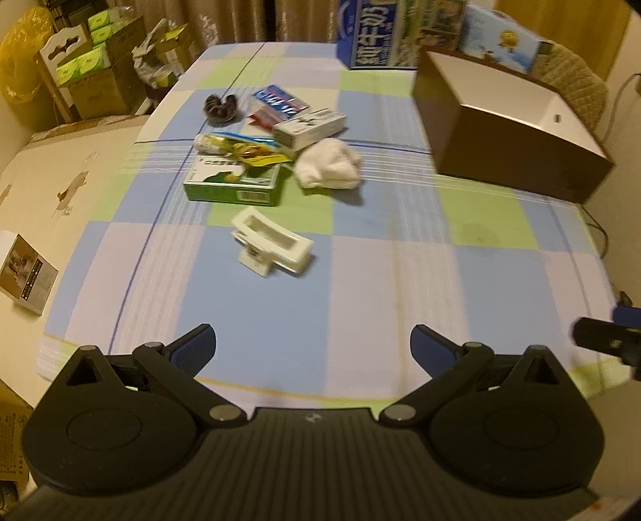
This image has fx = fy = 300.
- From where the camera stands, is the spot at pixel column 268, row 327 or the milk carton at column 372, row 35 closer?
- The spot at pixel column 268, row 327
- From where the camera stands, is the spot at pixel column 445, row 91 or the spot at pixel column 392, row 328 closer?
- The spot at pixel column 392, row 328
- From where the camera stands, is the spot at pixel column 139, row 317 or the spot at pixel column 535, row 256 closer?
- The spot at pixel column 139, row 317
